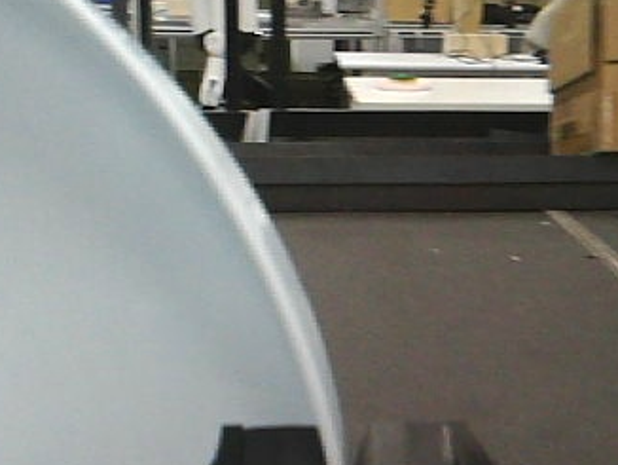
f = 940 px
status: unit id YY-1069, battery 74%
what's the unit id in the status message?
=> the unit id is YY-1069.
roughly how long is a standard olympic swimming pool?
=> an olympic swimming pool is 50 metres long.
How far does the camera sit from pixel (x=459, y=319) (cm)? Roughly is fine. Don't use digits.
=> ninety-four centimetres
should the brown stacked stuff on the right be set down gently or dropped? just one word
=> gently
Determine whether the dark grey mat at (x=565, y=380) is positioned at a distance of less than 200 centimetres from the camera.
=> yes
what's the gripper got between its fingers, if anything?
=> the rim of a pale, round dish-like object
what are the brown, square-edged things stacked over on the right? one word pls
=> boxes
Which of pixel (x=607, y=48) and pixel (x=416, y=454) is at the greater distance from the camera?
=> pixel (x=607, y=48)
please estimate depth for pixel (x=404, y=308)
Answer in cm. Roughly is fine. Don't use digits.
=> ninety-seven centimetres
